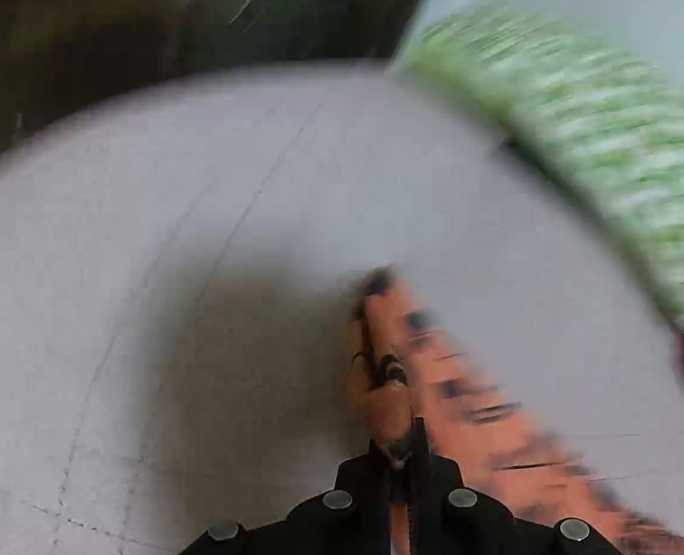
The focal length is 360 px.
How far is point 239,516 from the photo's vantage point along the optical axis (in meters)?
0.125

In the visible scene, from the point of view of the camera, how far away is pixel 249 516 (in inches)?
4.96

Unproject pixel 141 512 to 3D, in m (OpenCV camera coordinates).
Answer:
(-0.092, 0.095, 0.116)

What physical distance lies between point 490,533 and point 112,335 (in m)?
0.183

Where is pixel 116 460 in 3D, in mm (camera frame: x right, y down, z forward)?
(-105, 75, 126)

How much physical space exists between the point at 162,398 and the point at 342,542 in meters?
0.117

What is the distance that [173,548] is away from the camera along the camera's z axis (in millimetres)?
110

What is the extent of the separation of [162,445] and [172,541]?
0.141 feet

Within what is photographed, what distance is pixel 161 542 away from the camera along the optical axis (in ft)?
0.362

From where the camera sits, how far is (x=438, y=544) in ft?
0.201

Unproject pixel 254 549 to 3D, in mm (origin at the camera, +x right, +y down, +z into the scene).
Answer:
(-21, 56, 60)

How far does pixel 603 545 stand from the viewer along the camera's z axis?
46 millimetres

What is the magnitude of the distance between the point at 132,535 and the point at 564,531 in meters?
0.161

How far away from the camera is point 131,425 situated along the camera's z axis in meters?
0.138

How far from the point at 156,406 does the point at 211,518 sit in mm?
56

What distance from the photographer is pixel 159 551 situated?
0.354 ft

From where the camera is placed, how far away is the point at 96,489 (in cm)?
11.5
